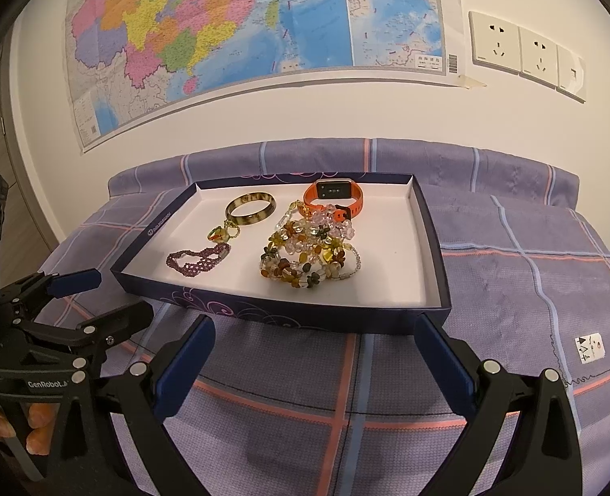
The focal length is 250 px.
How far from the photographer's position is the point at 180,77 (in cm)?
32.7

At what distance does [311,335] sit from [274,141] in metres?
0.319

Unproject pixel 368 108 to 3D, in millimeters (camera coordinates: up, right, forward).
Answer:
(203, 91, 312)

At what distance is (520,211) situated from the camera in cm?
22.1

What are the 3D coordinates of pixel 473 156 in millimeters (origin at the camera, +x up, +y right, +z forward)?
(136, 248, 288)

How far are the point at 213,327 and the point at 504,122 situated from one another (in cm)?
44.1

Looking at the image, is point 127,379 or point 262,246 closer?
point 127,379

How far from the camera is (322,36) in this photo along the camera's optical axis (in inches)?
9.93

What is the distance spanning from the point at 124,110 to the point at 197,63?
24.1 centimetres

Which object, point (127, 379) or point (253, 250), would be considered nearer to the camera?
point (127, 379)

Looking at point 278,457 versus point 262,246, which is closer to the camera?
point 278,457

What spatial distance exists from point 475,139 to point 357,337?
0.346 m

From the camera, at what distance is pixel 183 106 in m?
0.366

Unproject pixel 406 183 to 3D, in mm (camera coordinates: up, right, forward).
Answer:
(76, 118, 265)

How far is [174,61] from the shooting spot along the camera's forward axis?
0.305 m

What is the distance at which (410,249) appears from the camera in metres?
0.211

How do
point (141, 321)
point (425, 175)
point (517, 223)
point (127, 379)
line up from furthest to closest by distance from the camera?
1. point (425, 175)
2. point (517, 223)
3. point (141, 321)
4. point (127, 379)

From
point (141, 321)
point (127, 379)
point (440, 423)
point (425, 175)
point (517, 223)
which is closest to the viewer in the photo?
point (127, 379)

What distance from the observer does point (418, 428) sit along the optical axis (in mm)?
100

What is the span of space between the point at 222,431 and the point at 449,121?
1.424ft

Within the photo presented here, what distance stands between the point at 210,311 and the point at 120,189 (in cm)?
55.1

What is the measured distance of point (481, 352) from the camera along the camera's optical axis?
0.123 meters

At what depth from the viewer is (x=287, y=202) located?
11.62 inches
